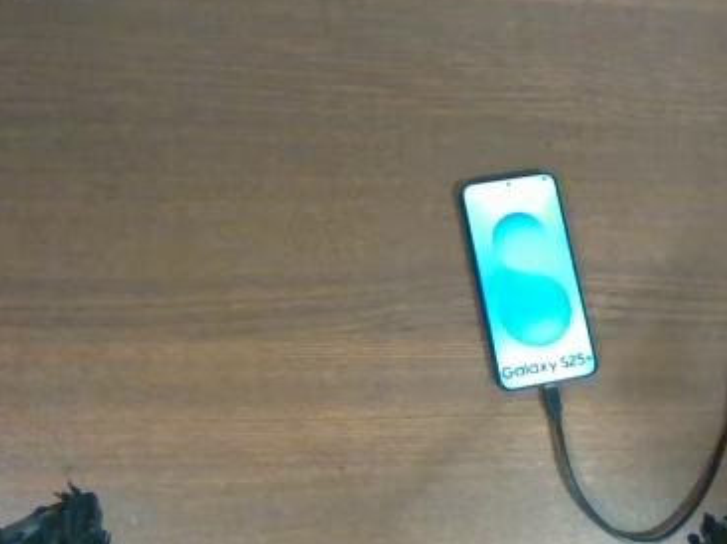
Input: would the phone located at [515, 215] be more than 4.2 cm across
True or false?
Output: true
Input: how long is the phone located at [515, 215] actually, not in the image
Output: 15.9 cm
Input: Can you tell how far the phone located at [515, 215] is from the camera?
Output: 49.0 cm
